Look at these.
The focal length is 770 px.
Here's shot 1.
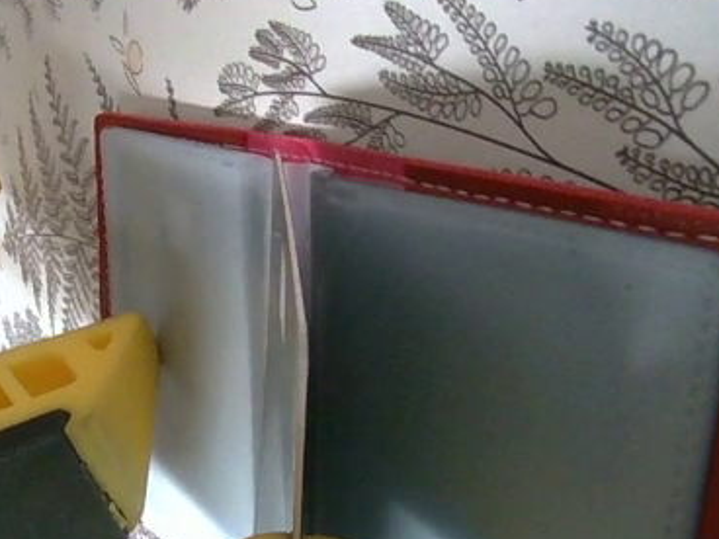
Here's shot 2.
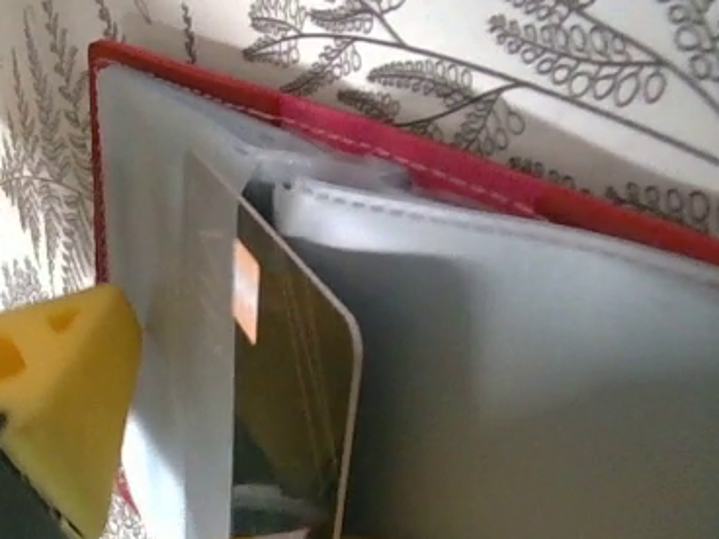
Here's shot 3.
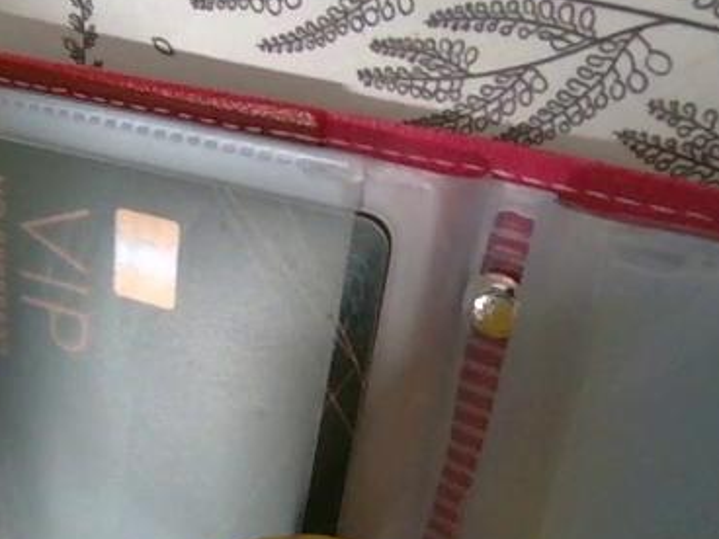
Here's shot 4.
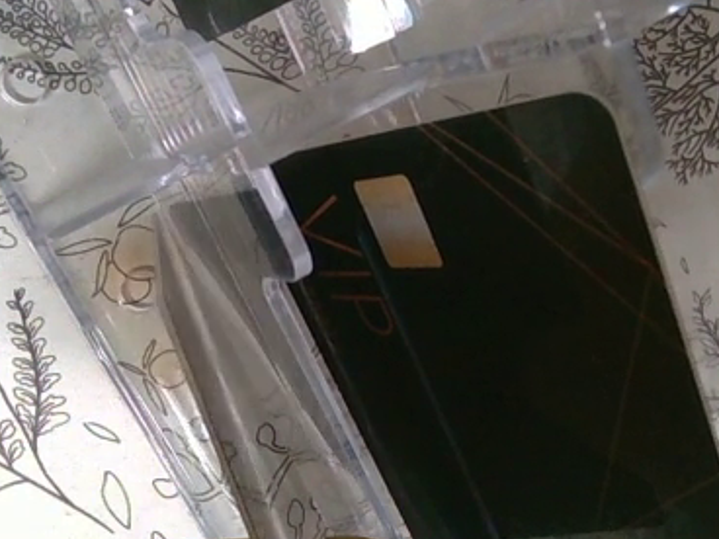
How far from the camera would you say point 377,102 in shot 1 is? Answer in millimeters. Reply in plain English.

The camera sees point 377,102 in shot 1 at a depth of 112 millimeters.

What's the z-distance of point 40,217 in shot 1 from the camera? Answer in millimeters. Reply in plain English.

From the lens, point 40,217 in shot 1 is about 232 millimeters away.

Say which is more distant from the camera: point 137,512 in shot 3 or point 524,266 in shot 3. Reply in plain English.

Of point 137,512 in shot 3 and point 524,266 in shot 3, the one farther from the camera is point 137,512 in shot 3.

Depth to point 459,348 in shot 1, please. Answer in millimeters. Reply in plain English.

The distance between the camera and point 459,348 in shot 1 comes out to 98 millimeters.

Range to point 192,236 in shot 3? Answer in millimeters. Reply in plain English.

From the lens, point 192,236 in shot 3 is about 88 millimeters away.

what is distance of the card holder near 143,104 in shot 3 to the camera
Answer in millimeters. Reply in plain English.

From the lens, the card holder near 143,104 in shot 3 is about 88 millimeters away.

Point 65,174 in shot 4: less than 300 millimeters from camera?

Yep

